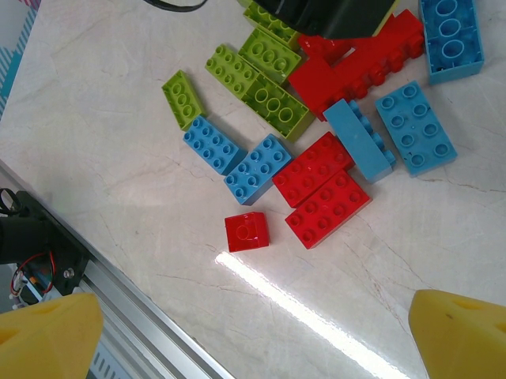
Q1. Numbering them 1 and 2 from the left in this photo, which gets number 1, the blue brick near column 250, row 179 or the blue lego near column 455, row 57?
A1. the blue brick

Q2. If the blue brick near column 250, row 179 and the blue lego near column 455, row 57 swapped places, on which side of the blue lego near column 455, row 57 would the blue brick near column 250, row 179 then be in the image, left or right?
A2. right

